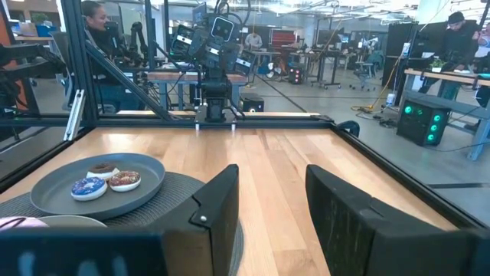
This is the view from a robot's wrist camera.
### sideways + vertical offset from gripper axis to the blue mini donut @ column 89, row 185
left 26.0 cm, down 15.2 cm

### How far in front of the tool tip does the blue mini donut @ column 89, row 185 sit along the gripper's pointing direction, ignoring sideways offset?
approx. 24.5 cm

